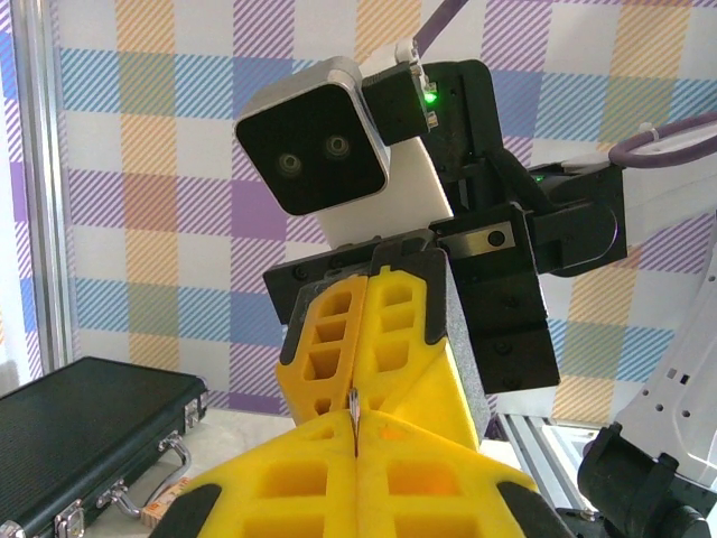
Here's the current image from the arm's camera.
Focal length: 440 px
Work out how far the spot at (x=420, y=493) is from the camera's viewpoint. ~7.4 cm
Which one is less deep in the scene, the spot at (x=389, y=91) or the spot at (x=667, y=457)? The spot at (x=389, y=91)
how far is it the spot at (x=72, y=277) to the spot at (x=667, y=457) ~81.5 cm
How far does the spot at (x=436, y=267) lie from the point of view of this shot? ~13.3 cm
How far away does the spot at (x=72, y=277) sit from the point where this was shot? ~72.1 cm
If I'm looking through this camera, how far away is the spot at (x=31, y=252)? ~68.1 cm
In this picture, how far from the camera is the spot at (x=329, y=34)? ~61.7 cm
